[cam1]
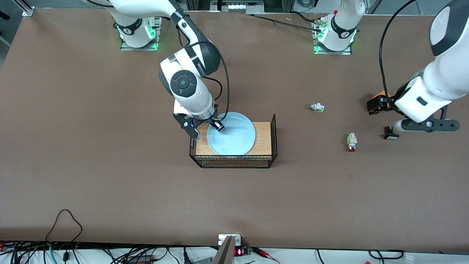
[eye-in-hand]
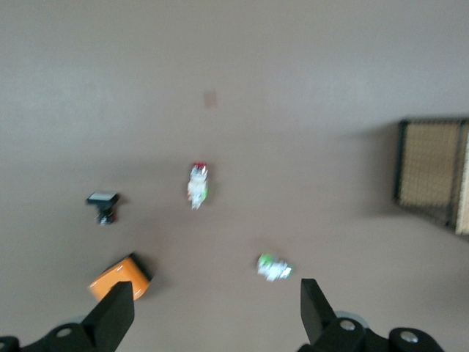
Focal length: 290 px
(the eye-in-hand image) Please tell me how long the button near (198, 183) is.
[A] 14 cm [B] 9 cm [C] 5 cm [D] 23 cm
B
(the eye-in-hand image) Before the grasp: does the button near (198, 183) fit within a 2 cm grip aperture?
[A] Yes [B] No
B
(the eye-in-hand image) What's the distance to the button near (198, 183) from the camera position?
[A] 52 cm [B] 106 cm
A
